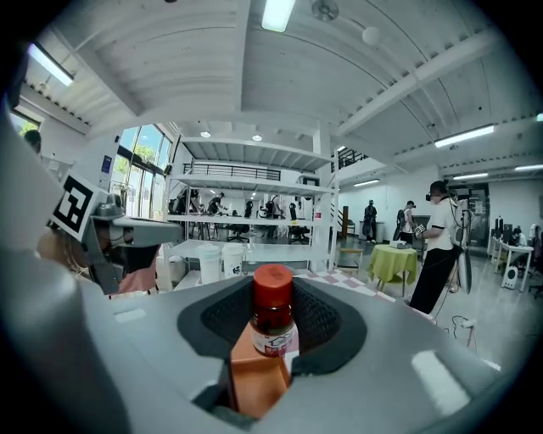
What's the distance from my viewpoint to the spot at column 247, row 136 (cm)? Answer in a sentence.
The camera is separated from the spot at column 247, row 136 by 657.7 centimetres.
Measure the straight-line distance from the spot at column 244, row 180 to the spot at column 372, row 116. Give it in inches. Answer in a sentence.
The direct distance between the spot at column 244, row 180 and the spot at column 372, row 116 works out to 84.6 inches.
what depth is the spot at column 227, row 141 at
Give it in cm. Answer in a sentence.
From the viewpoint of this photo, the spot at column 227, row 141 is 122.6 centimetres away.
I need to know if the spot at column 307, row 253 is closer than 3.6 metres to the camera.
Yep.
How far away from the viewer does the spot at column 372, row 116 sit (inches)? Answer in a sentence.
The z-distance from the camera to the spot at column 372, row 116 is 53.7 inches.
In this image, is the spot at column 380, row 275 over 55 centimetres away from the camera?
Yep.
